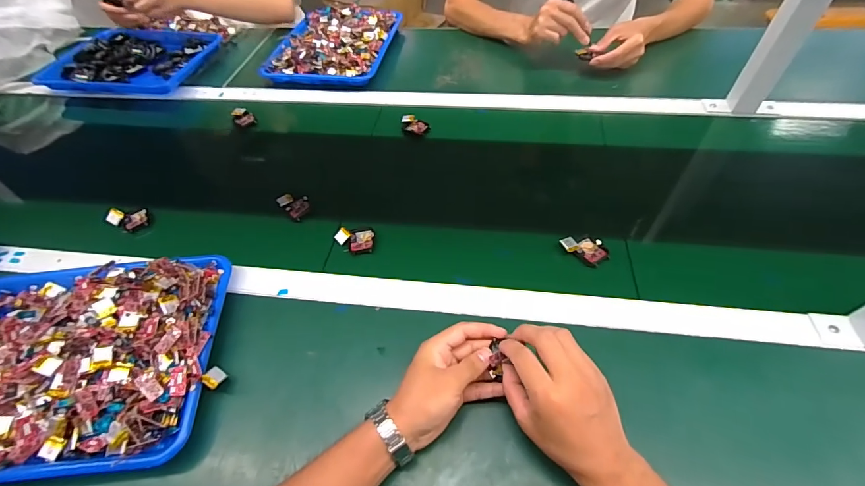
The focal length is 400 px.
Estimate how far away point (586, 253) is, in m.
0.52
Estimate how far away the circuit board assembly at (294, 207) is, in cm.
60.9
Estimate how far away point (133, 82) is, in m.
0.86
